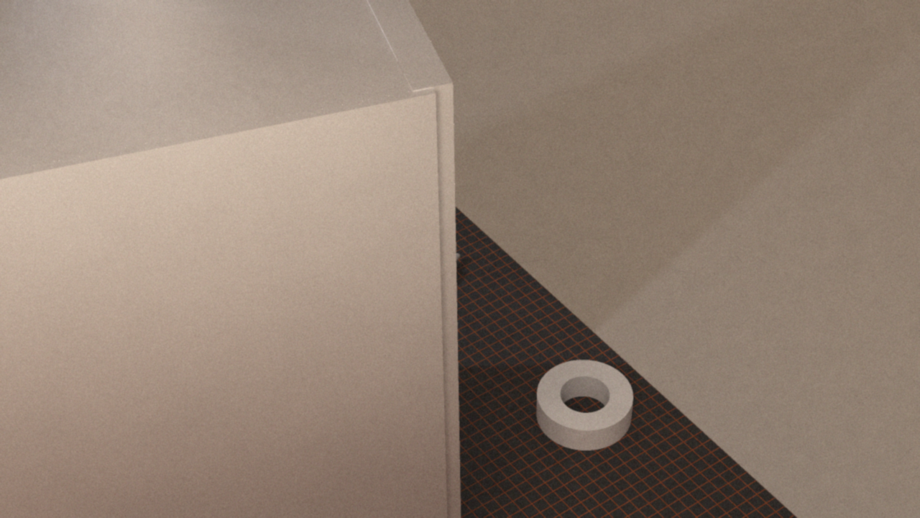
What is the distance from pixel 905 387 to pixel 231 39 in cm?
189.0

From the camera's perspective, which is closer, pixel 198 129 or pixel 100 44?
pixel 198 129

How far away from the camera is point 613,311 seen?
8.021 feet

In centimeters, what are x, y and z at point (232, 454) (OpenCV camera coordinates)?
(-9.8, 8.4, 67.2)

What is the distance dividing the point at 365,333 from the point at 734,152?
216.4 cm

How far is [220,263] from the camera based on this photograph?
0.60 m

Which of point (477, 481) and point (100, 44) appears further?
point (477, 481)

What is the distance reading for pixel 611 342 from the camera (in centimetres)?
239.6

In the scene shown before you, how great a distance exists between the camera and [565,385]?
3.327 ft

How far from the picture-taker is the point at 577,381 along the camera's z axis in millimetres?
1019

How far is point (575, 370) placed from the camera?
3.347 feet

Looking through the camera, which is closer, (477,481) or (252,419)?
(252,419)

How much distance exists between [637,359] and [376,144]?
71.55 inches

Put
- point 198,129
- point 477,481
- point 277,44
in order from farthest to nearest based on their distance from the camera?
1. point 477,481
2. point 277,44
3. point 198,129

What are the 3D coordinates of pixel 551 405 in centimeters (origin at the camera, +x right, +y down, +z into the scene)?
(5.9, 9.4, 99.8)

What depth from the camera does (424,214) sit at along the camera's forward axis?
61.7cm

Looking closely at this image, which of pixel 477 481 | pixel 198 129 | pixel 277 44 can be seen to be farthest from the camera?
pixel 477 481

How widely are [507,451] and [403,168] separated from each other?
430 mm

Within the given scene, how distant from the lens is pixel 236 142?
566mm

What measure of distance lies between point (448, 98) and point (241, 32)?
0.09 meters

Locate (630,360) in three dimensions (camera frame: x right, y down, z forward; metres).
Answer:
(0.259, 0.154, 2.366)

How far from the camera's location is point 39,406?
0.62 meters

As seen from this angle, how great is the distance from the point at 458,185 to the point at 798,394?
2.310 feet
